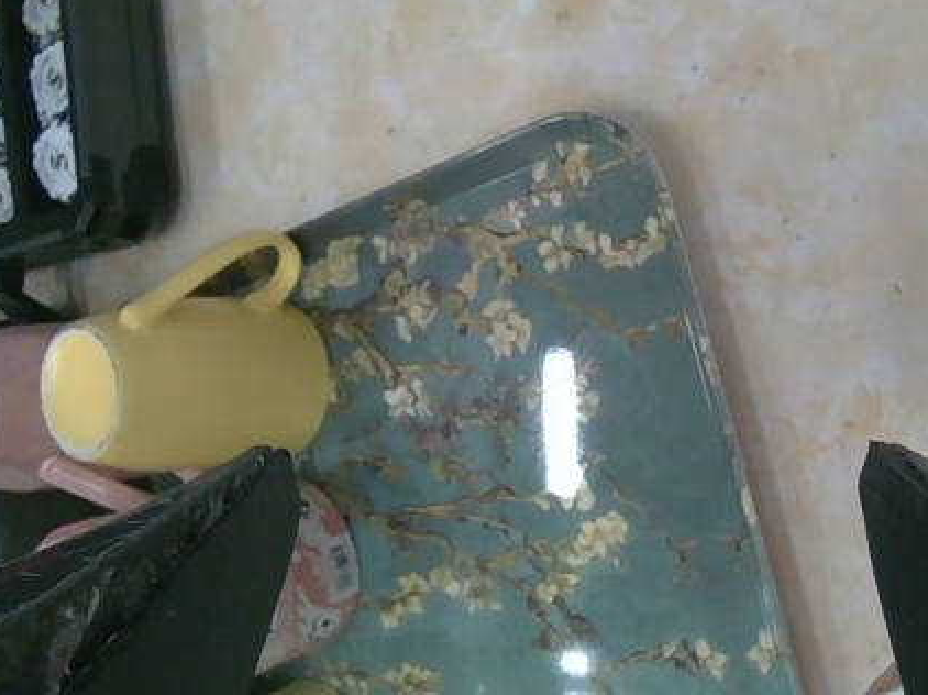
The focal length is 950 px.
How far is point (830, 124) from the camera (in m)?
0.349
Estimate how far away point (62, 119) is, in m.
0.485
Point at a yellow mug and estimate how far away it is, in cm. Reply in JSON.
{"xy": [185, 379], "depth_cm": 39.6}
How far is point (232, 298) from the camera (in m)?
0.485
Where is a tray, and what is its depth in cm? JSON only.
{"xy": [559, 656], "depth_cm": 40.6}
